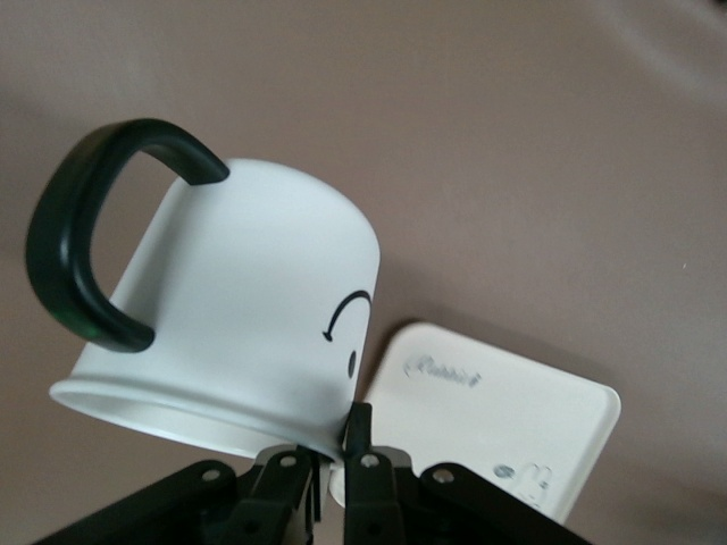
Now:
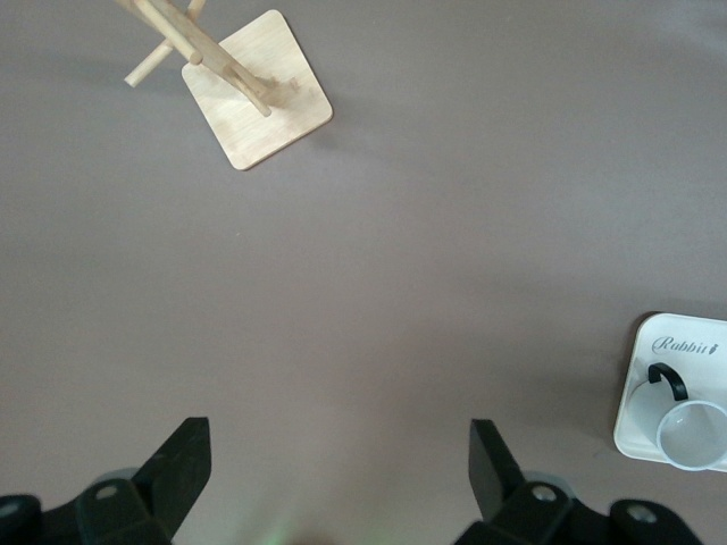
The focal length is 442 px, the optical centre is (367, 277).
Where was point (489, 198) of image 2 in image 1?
[211, 82]
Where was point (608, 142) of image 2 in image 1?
[409, 57]
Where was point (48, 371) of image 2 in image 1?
out of view
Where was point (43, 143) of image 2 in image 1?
out of view
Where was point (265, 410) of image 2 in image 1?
out of view
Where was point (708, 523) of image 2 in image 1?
out of view
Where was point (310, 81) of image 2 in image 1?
out of view
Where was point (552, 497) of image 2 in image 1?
on the gripper
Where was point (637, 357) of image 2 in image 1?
[384, 376]
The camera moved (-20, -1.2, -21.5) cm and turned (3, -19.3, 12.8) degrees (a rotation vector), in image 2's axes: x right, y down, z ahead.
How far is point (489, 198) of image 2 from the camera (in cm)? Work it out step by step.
Match in image 1: (211, 82)
Lens distortion: small
Corrected for the turn = (211, 82) rotated by (-3, 19.3, -12.8) degrees = (333, 141)
Disparity in x = 333 - 489 = -156 px
Pixels from centre = 333 - 367 = -34 px
Depth = (focal length * move right - pixels from centre * move ahead) / disparity = (442 * (-20) - (-34) * (-21.5)) / (-156) = (-8840 - 731) / (-156) = -9571 / (-156) = 61.4 cm
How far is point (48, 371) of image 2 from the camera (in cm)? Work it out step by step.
Match in image 1: out of view, so can't triangulate
Depth by eye: about 69.8 cm
